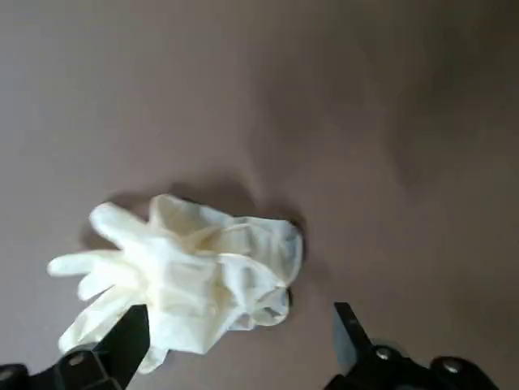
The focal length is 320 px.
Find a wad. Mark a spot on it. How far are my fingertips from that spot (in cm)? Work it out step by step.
Where the fingertips would meet: pixel (243, 306), depth ≈ 15.6 cm
Wad: pixel (187, 277), depth ≈ 19.0 cm
Forward = object depth - fingertip depth = 19.0 - 15.6 = 3.4 cm
Right of the fingertips ≈ -3.6 cm
Down from the fingertips ≈ -0.6 cm
Straight-line distance = √(forward² + right² + down²) = √(3.4² + (-3.6)² + (-0.6)²) = 5.0 cm
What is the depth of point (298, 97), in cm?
20.3
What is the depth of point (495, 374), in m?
0.240
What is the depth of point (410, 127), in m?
0.205
